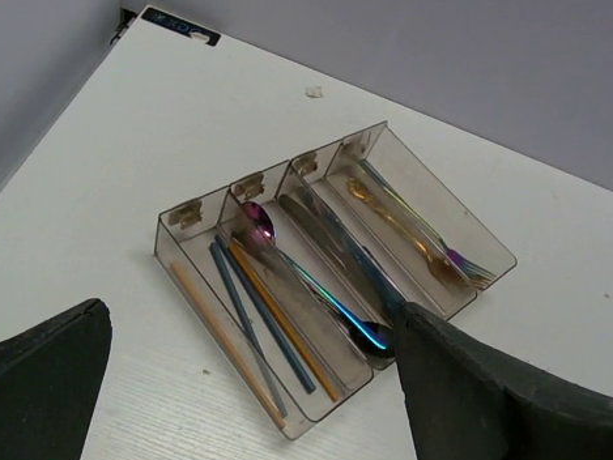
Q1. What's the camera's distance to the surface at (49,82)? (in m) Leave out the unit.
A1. 0.585

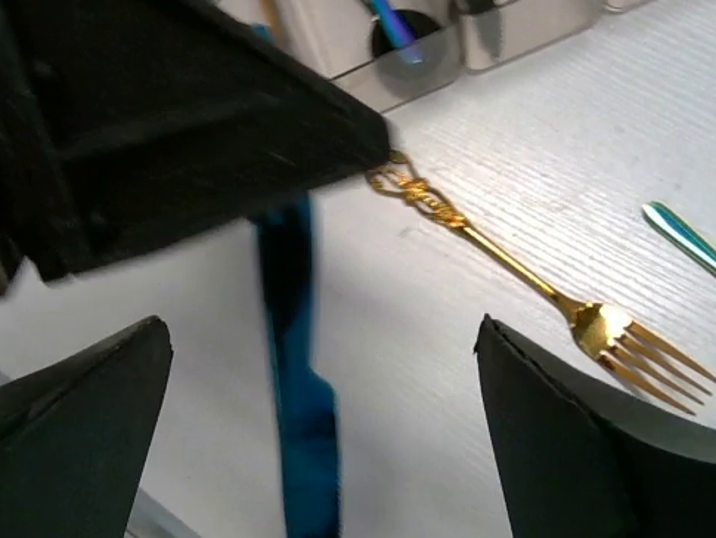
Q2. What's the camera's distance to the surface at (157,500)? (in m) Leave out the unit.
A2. 0.326

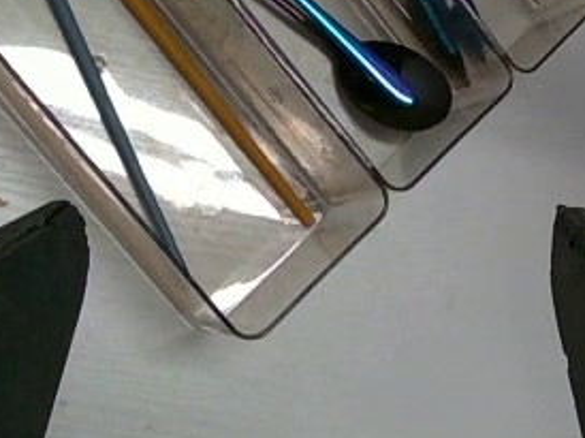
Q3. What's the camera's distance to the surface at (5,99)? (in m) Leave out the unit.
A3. 0.323

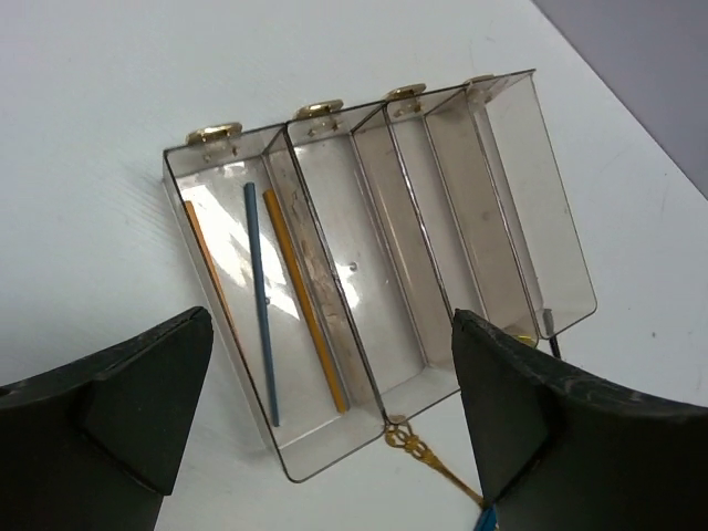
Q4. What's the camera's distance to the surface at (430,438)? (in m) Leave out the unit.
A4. 0.392

